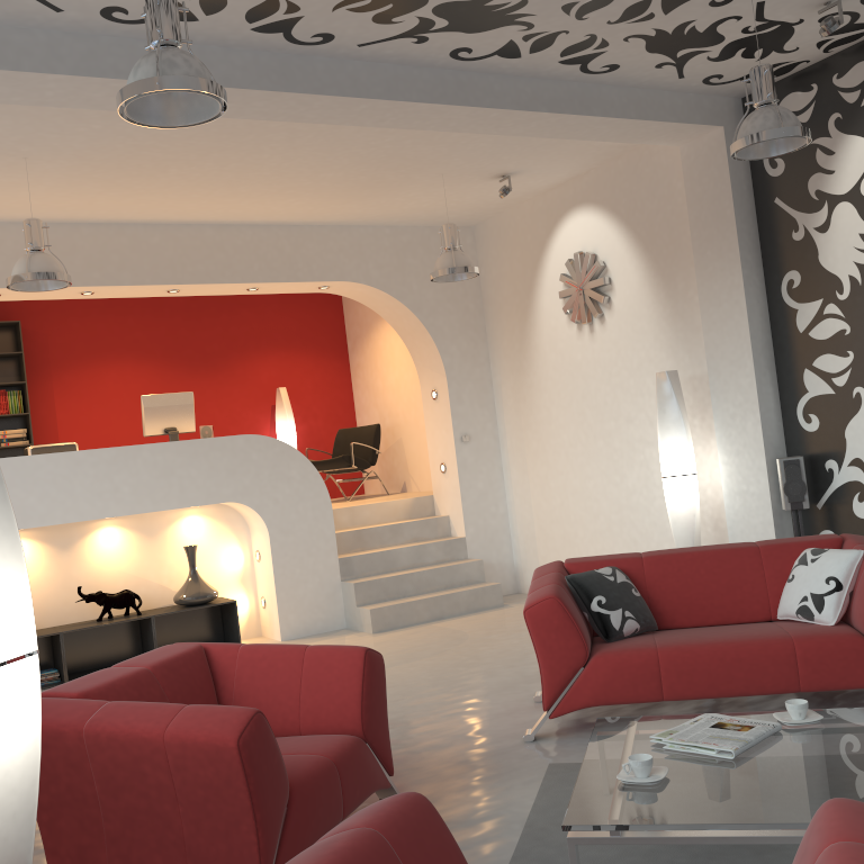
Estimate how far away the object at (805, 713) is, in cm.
360.2
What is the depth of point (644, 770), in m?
3.163
